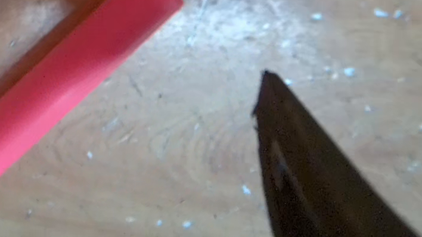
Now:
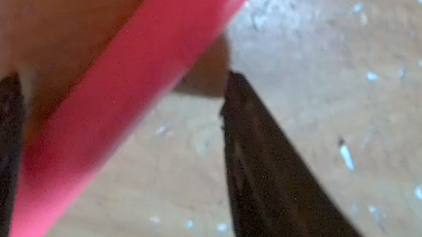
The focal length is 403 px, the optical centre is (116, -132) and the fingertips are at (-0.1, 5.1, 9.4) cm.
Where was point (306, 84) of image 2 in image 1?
[237, 91]
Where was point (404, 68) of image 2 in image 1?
[312, 72]
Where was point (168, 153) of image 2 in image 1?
[134, 157]
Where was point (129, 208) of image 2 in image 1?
[107, 209]
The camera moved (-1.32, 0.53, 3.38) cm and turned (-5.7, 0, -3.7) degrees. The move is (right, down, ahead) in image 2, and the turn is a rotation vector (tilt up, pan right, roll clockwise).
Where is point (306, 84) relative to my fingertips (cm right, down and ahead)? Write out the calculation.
Match in image 1: (237, 91)
Lens distortion: small
With the camera's turn undone = (237, 91) rotated by (5.7, 0, 3.7) degrees = (218, 48)
Disparity in x = 218 - 306 = -88 px
Pixels from centre = 218 - 116 = 102 px
Depth = (focal length × move right - pixels from centre × move ahead) / disparity = (403 × (-1.32) - 102 × 3.38) / (-88) = (-531.96 - 344.76) / (-88) = -876.72 / (-88) = 10.0 cm
Right of the camera ≈ 4.7 cm
Down from the camera ≈ 5.0 cm
From the fingertips = (right, down, depth) - fingertips = (4.7, 5.0, 10.0) - (-0.1, 5.1, 9.4) = (4.8, -0.1, 0.6) cm
Is that point where the fingertips would close? maybe
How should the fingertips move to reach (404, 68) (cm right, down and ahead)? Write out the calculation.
Match in image 1: (312, 72)
Lens distortion: small
With the camera's turn undone = (312, 72) rotated by (5.7, 0, 3.7) degrees = (292, 35)
Disparity in x = 292 - 404 = -112 px
Pixels from centre = 292 - 116 = 176 px
Depth = (focal length × move right - pixels from centre × move ahead) / disparity = (403 × (-1.32) - 176 × 3.38) / (-112) = (-531.96 - 594.88) / (-112) = -1126.84 / (-112) = 10.1 cm
Right of the camera ≈ 7.2 cm
Down from the camera ≈ 4.7 cm
From the fingertips = (right, down, depth) - fingertips = (7.2, 4.7, 10.1) - (-0.1, 5.1, 9.4) = (7.3, -0.4, 0.7) cm
Is that point where the fingertips would close? no
